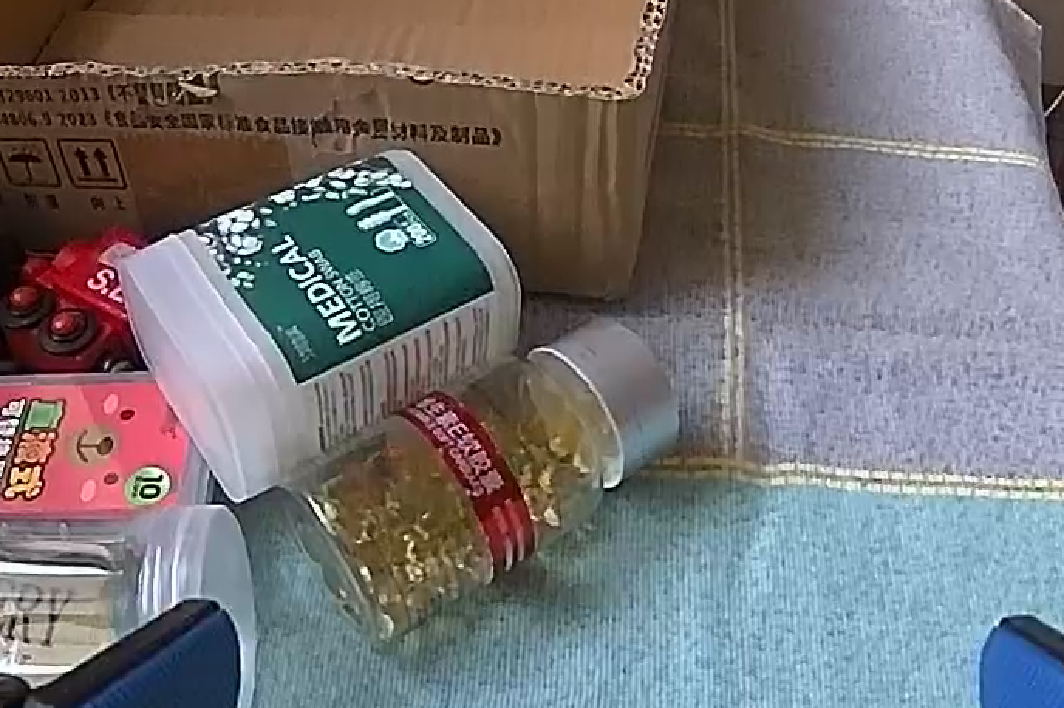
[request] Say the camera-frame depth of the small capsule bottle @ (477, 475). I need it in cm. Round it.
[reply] ~26 cm
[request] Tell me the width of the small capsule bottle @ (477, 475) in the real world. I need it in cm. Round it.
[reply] ~4 cm
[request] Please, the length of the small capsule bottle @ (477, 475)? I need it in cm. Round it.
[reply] ~10 cm
